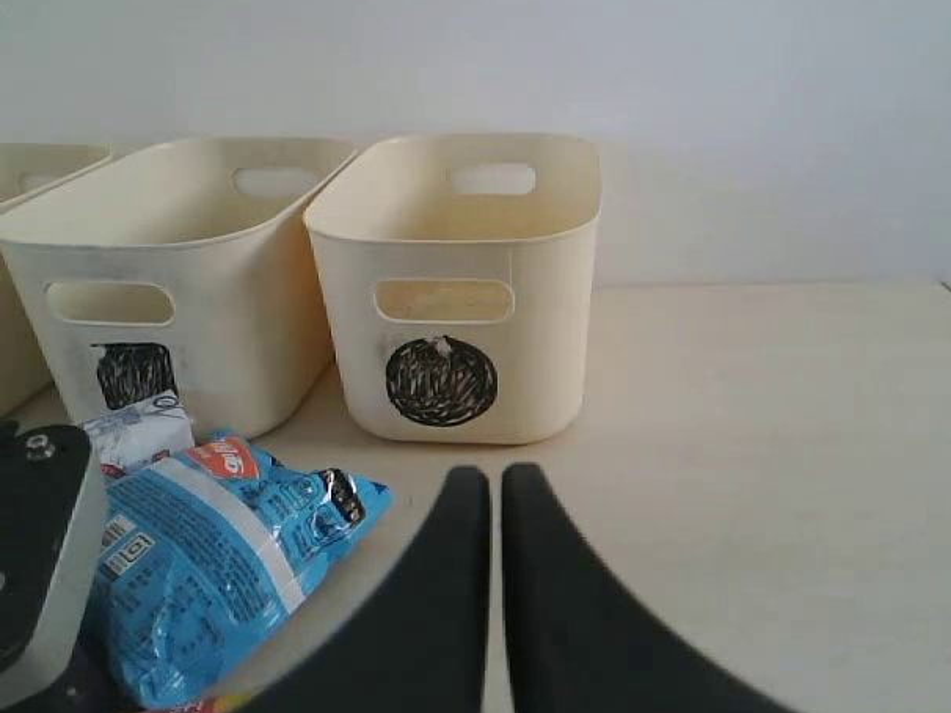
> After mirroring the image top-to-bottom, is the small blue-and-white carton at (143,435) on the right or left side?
Left.
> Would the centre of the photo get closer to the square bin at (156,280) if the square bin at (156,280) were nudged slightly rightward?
Yes.
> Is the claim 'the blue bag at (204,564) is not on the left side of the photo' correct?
No.
